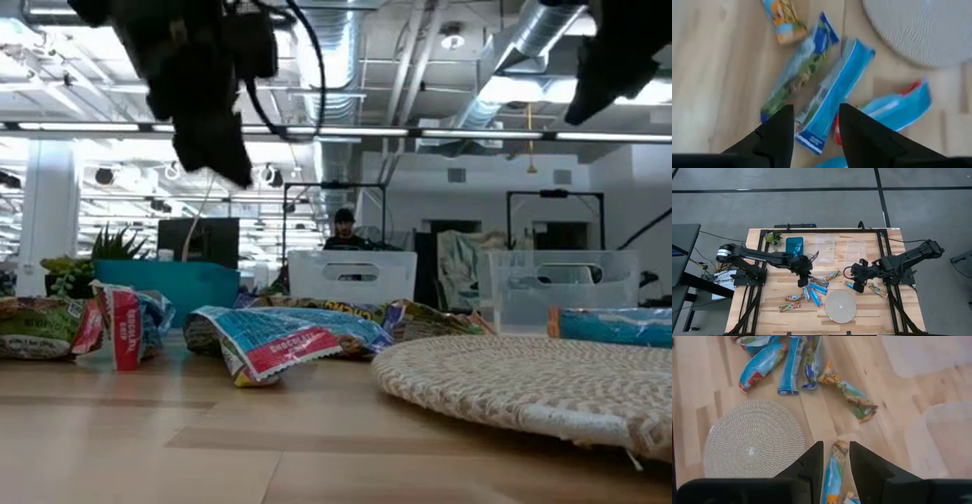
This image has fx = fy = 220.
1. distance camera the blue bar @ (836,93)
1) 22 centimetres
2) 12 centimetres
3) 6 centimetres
1
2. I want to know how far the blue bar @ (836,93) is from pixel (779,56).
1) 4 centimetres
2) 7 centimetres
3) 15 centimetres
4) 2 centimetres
2
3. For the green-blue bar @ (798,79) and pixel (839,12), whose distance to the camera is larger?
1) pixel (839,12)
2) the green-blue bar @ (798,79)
1
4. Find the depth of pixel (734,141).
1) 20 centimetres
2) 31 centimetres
1
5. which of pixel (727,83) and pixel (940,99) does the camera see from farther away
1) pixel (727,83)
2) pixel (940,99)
2
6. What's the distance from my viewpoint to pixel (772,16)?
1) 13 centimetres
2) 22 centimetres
2
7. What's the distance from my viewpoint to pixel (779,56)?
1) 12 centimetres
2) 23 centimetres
2
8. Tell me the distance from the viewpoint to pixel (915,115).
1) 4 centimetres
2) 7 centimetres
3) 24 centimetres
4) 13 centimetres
3
